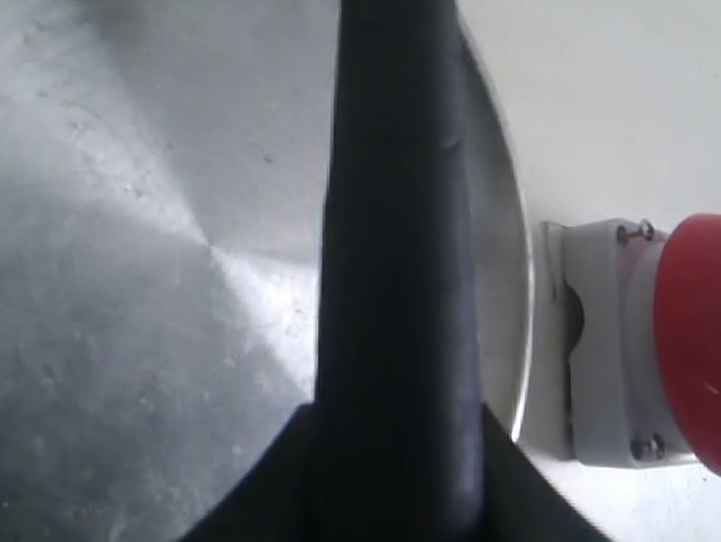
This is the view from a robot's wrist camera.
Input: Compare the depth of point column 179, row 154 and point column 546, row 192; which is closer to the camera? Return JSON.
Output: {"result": "point column 179, row 154"}
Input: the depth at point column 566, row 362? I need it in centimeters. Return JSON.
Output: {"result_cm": 24.8}
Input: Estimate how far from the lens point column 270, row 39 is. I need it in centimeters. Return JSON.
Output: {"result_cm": 17.6}
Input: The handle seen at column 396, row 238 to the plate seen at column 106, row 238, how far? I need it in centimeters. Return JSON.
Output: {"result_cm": 8.3}
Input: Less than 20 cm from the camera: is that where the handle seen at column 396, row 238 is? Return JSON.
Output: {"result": true}
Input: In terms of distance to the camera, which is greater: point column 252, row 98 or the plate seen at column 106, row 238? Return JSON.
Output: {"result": "point column 252, row 98"}
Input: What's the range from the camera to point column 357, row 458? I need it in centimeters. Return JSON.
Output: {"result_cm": 7.9}
